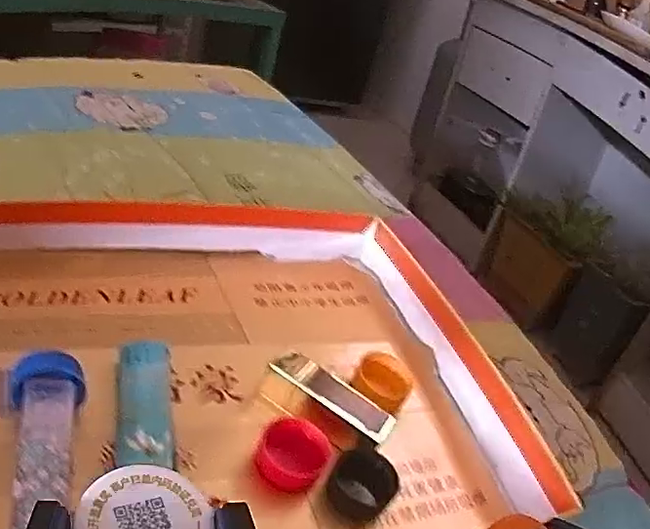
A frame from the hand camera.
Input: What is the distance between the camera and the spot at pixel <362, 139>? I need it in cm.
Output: 233.4
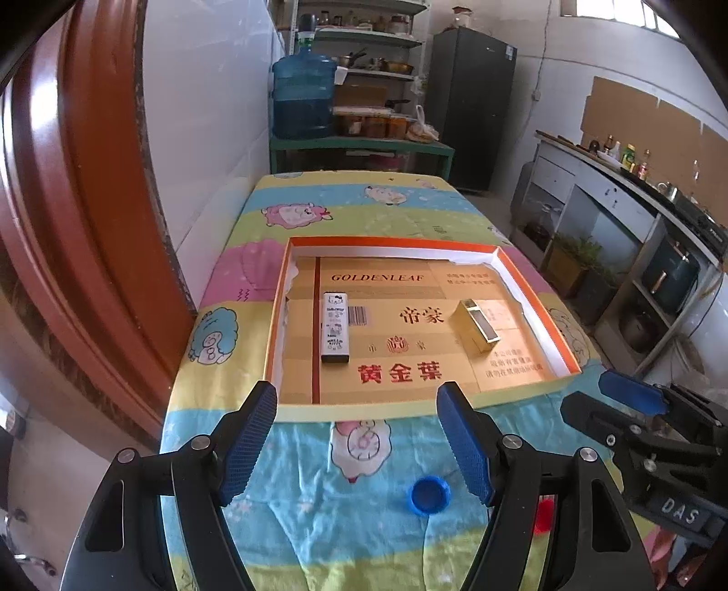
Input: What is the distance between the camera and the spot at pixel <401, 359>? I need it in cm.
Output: 25.7
